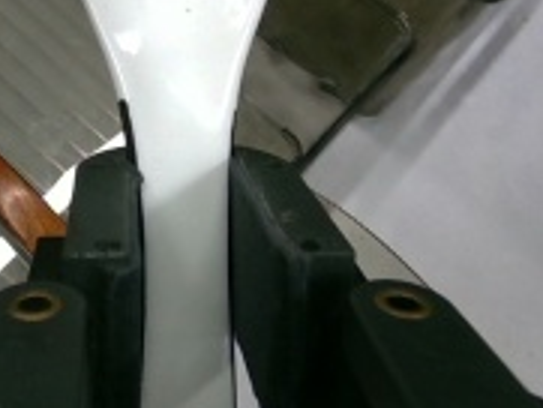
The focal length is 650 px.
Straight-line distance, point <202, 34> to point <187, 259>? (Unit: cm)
About 3.2 centimetres.
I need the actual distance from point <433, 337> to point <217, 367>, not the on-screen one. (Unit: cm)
About 3.8 centimetres.
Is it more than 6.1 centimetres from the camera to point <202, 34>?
Yes.
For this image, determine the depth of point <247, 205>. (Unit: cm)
About 8.6 centimetres.
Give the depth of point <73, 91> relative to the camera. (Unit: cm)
About 23.8 centimetres.
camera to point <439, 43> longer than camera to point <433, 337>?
Yes.
